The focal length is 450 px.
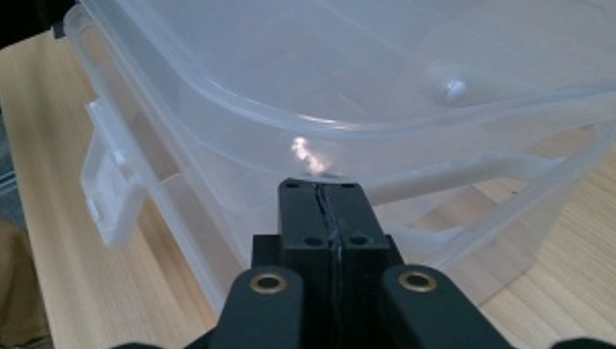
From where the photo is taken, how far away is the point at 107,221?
24.2cm

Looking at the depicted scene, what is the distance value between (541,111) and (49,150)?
1.252 ft

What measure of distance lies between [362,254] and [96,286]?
0.840 feet

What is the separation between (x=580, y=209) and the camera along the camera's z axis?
0.28 m

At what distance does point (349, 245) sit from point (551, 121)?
0.13 meters

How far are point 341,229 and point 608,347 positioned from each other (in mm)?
43

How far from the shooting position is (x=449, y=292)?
0.224ft

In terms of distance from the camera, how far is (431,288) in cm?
7.0

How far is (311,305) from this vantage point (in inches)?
3.17

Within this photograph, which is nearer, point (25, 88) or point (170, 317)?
point (170, 317)

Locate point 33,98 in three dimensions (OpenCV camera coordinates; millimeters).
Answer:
(-284, -78, 441)

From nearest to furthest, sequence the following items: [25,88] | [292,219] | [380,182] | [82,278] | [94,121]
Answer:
1. [292,219]
2. [380,182]
3. [94,121]
4. [82,278]
5. [25,88]

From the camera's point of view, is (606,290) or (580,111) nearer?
(580,111)

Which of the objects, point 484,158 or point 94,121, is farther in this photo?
point 94,121

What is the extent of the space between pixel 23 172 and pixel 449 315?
40.3 cm

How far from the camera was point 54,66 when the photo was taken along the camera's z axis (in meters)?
0.48

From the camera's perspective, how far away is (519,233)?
0.734ft

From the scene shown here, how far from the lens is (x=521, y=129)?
0.17 meters

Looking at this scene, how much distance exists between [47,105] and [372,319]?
45.5cm

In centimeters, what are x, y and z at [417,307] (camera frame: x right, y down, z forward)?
(1.6, 1.9, 6.5)

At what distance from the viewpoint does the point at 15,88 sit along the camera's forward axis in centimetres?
45.9

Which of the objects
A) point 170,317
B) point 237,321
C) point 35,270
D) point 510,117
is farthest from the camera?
point 35,270

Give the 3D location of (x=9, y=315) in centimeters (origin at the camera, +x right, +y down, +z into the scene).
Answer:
(-20.3, 9.6, 28.6)
